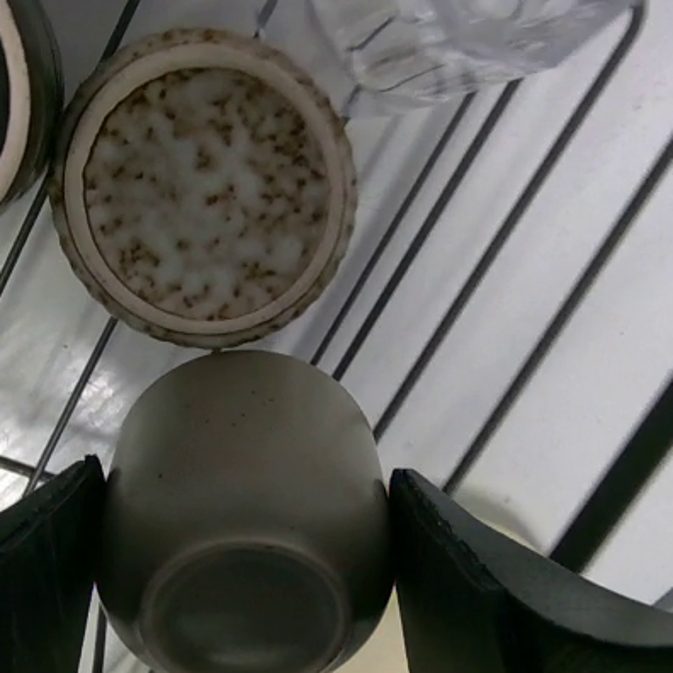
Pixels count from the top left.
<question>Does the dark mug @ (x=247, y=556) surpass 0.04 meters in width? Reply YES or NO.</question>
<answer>YES</answer>
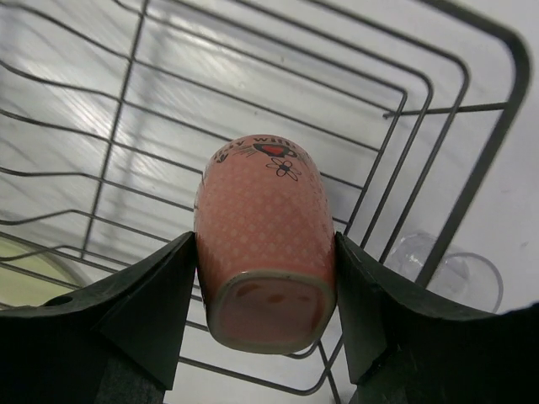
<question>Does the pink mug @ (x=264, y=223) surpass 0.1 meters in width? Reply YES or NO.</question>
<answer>NO</answer>
